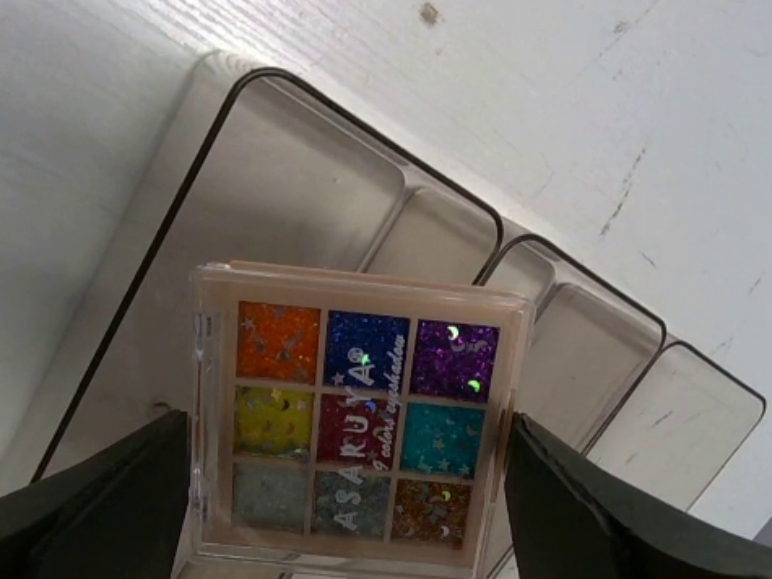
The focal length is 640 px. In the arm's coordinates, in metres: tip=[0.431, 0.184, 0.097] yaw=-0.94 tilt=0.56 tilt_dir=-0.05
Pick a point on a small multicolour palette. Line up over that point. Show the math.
Small multicolour palette: at (355, 391)
Spot straight below the gripper: (349, 426)
Gap right in the picture: about -0.002 m
Gap up in the picture: about 0.015 m
Picture right, in the arm's axes = (cos(yaw), sin(yaw)) = (cos(-0.94), sin(-0.94)) = (0.590, -0.808)
Picture up, in the arm's axes = (-sin(yaw), cos(yaw)) = (0.808, 0.590)
Move = gap right * picture right + gap up * picture up = -0.002 * (0.590, -0.808) + 0.015 * (0.808, 0.590) = (0.011, 0.010) m
Goal = tip + move = (0.431, 0.184) + (0.011, 0.010) = (0.442, 0.194) m
Distance to move = sqrt(0.011^2 + 0.010^2) = 0.015 m
Lined up to begin with (within 0.02 m)? 0.015 < 0.02, so yes
